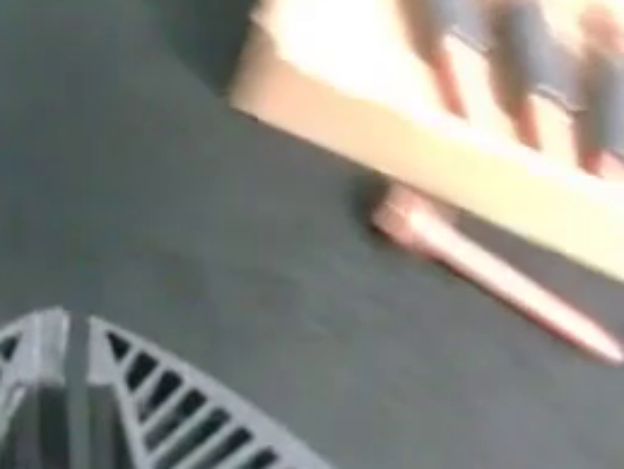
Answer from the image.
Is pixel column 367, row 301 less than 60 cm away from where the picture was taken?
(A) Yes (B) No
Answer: (A)
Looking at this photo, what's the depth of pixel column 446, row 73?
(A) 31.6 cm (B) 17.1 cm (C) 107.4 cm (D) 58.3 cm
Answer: (A)
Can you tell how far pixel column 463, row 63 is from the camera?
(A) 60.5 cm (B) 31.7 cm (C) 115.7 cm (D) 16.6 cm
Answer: (B)
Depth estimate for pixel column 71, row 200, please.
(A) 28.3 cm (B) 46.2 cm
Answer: (A)
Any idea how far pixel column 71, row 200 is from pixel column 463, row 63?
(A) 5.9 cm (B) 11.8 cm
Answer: (B)
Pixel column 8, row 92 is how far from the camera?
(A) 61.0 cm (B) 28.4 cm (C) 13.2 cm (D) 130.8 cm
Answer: (B)
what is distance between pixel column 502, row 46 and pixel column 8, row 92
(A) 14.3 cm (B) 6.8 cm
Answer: (A)
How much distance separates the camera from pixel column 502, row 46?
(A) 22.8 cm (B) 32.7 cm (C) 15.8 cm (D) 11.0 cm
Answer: (B)
